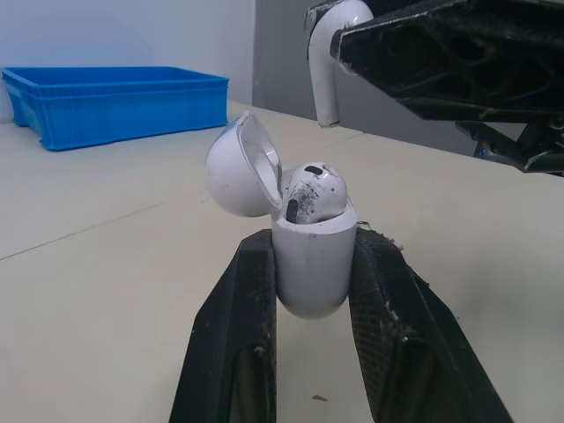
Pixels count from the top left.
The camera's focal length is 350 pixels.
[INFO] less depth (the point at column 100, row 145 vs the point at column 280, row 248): the point at column 280, row 248
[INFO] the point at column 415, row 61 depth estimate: 7.4 cm
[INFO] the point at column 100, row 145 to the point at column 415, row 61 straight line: 50.0 cm
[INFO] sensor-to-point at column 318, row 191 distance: 7.6 cm
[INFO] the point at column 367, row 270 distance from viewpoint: 7.1 cm
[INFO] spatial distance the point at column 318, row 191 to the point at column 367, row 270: 2.0 cm
